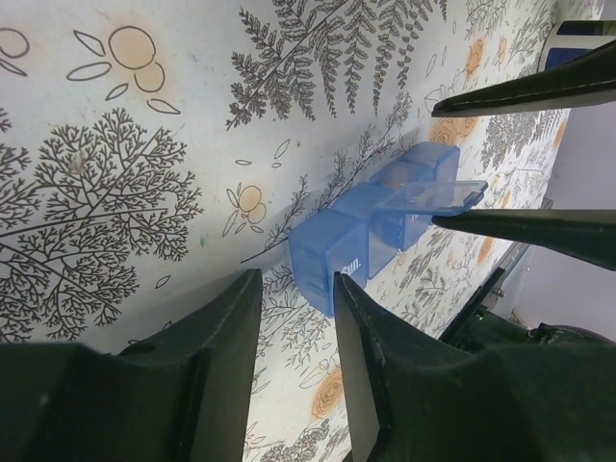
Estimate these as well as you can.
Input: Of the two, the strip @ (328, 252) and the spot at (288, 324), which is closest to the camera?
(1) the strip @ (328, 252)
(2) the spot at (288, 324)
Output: 1
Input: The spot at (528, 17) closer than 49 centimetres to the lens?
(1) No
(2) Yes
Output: 2
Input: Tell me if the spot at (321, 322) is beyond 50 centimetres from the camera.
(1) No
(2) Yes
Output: 1
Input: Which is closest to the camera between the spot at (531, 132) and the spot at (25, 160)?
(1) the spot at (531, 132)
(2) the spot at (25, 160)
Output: 2
